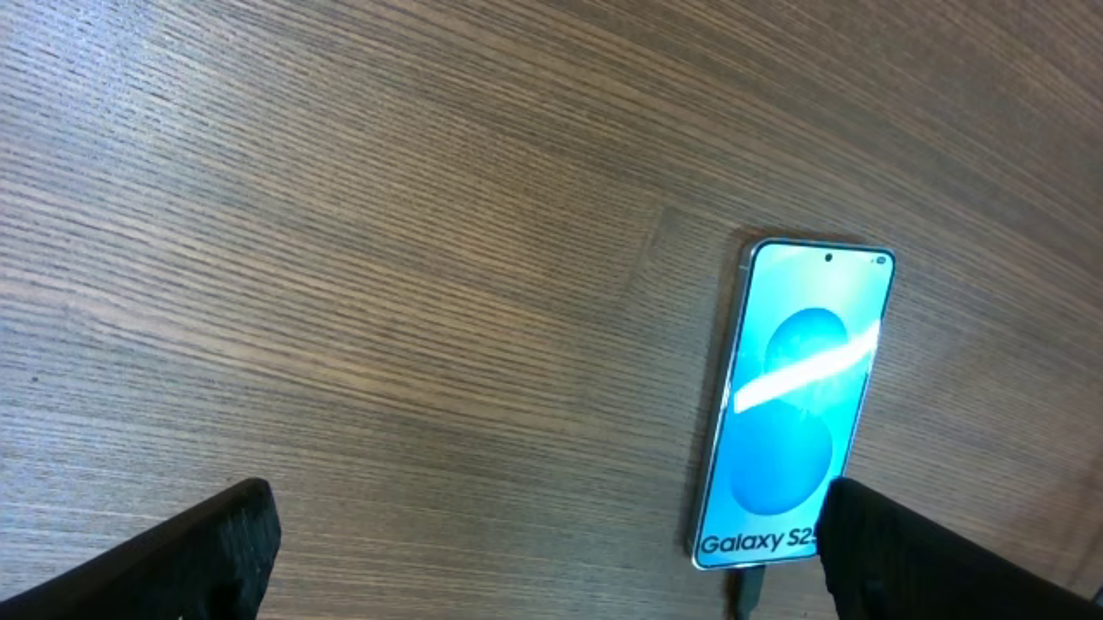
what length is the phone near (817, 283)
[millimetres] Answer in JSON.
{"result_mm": 145}
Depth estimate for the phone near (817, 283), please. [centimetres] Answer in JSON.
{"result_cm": 22.2}
